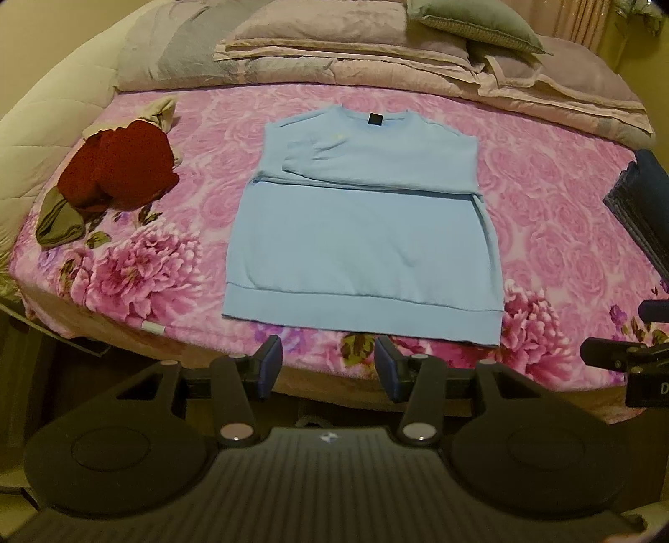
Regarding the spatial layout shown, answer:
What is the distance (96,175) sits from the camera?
525 mm

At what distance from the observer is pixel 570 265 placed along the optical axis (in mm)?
462

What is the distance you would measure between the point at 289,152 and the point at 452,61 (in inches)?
20.45

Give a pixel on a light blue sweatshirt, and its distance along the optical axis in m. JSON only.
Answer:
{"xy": [359, 233], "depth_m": 0.509}

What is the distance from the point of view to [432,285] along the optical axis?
1.496 ft

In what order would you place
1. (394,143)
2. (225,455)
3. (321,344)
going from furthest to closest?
(394,143) → (321,344) → (225,455)

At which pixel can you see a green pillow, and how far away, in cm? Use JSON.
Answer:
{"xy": [472, 21], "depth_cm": 54.8}

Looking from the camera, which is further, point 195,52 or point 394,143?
point 195,52

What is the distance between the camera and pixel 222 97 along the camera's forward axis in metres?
0.779

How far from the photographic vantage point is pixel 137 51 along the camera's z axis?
0.760 meters

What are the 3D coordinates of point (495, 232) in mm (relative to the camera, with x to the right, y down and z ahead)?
(289, -58, 476)

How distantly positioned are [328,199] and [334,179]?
0.047 metres

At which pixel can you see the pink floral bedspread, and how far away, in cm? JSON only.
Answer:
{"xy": [556, 250], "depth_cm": 47.8}

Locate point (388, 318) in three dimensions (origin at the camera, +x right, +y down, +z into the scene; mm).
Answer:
(88, 74, 434)

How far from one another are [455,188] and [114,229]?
70.2cm

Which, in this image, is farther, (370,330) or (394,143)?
(394,143)

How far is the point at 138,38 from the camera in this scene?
2.468 feet

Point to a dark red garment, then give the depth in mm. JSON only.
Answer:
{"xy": [121, 166], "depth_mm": 544}

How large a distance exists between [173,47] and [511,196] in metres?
1.087

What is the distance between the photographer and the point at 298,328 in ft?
1.429

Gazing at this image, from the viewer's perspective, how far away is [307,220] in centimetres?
52.7
